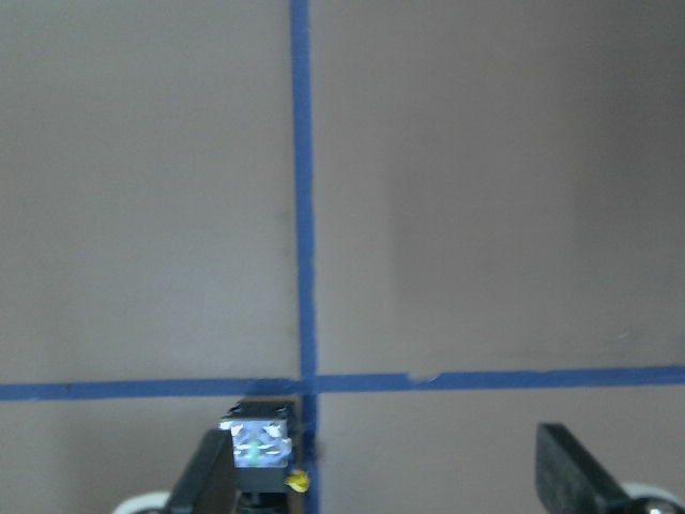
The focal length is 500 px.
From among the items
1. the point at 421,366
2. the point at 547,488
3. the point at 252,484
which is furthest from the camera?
the point at 421,366

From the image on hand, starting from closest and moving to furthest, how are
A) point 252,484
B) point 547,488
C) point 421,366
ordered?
point 547,488 → point 252,484 → point 421,366

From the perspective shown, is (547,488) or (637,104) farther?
(637,104)

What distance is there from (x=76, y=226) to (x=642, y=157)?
30.0 centimetres

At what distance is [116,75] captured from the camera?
26.3cm

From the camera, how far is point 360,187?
0.26 meters

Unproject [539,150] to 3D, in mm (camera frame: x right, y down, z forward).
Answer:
(100, -55, 253)

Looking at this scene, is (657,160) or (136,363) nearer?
(657,160)

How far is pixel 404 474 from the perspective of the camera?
27.2 cm

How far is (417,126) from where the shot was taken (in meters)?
0.26

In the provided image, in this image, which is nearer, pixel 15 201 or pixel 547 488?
pixel 547 488

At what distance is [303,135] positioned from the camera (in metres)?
0.26

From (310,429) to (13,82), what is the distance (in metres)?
0.25

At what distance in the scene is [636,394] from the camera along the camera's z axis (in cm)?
26.0

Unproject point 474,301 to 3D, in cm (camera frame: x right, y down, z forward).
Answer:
(6.9, 2.2, 26.1)

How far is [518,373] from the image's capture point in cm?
26.3

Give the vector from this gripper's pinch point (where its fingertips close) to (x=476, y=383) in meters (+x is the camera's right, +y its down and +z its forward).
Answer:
(0.059, 0.009, 0.104)

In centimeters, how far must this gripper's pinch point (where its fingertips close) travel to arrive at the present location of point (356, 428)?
11.6

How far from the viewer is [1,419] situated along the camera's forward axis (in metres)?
0.28

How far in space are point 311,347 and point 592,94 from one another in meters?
0.19

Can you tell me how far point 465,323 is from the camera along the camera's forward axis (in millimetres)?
262

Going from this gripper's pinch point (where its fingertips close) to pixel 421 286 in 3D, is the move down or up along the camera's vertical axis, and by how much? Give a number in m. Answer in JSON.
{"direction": "up", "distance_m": 0.043}

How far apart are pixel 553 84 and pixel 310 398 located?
20.7 cm

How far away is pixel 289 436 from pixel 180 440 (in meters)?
0.07

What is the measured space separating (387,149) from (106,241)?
160 mm

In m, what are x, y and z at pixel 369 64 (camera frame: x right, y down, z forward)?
(0.013, -0.099, 0.254)

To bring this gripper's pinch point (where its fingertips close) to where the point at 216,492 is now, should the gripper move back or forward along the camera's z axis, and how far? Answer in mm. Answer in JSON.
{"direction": "back", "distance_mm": 33}
